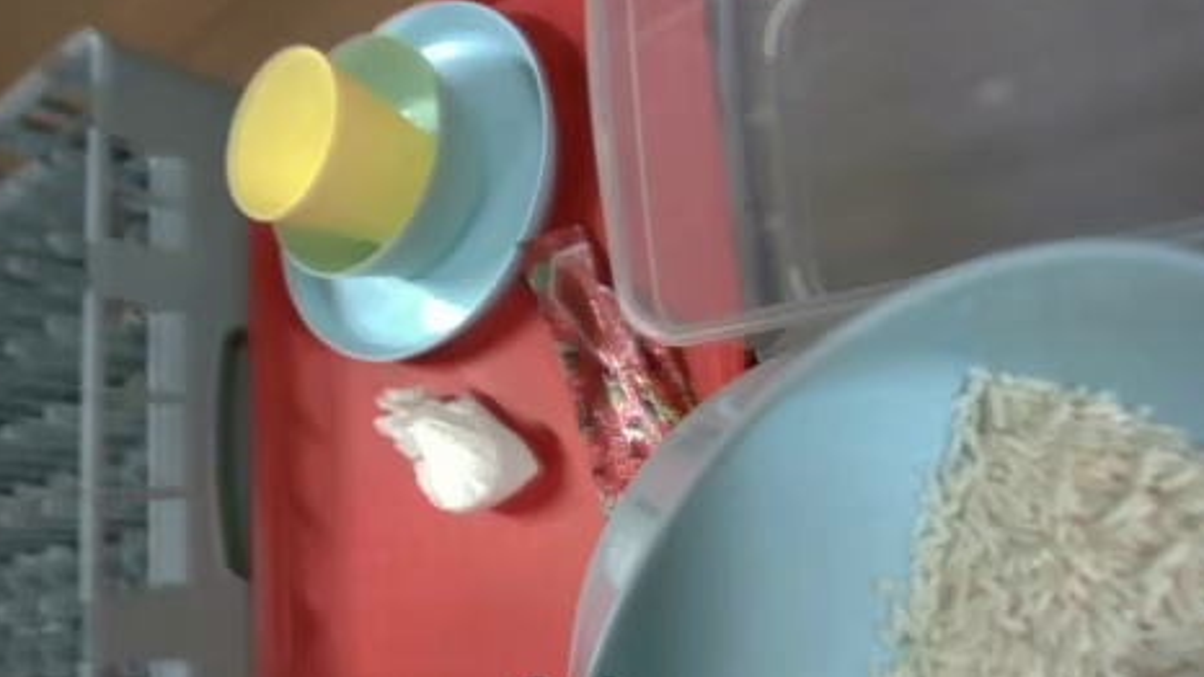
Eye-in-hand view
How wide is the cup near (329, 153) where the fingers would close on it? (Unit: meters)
It's about 0.090 m across.

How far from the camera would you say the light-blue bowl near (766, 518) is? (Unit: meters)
Roughly 0.122 m.

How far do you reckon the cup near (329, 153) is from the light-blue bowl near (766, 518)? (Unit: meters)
Around 0.284 m, point to point.

